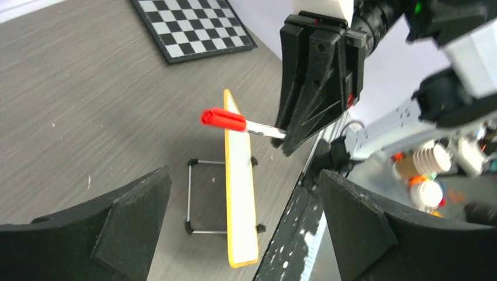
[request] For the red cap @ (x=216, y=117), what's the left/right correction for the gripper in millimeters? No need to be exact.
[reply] Left: 21 millimeters.
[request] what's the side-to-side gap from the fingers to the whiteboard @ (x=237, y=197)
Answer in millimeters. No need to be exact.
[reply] Left: 16 millimeters.
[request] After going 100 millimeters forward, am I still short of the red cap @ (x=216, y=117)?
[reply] No.
